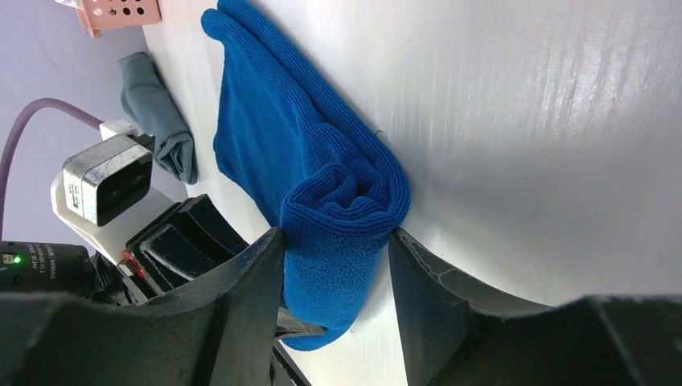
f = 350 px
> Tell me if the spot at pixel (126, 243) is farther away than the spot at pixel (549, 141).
Yes.
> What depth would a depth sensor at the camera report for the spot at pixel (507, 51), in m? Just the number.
0.106
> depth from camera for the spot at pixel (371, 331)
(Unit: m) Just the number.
0.233
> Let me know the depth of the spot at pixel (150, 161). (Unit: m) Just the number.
0.218
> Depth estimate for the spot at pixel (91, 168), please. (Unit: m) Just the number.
0.188
